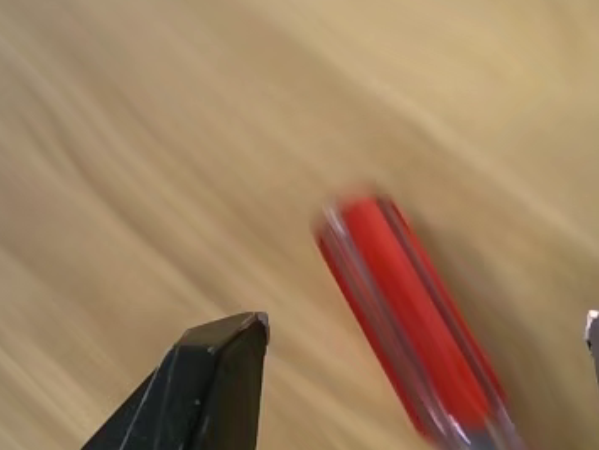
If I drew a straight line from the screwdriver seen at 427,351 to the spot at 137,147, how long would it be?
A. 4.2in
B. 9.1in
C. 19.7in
A
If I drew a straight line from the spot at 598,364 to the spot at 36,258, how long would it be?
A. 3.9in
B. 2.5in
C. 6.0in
C
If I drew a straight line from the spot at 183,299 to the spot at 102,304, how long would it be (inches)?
0.9in.
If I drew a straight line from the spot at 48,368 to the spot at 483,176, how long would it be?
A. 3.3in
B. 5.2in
B
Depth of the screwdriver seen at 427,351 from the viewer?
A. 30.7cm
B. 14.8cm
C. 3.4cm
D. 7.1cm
B
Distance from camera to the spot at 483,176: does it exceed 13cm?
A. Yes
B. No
A
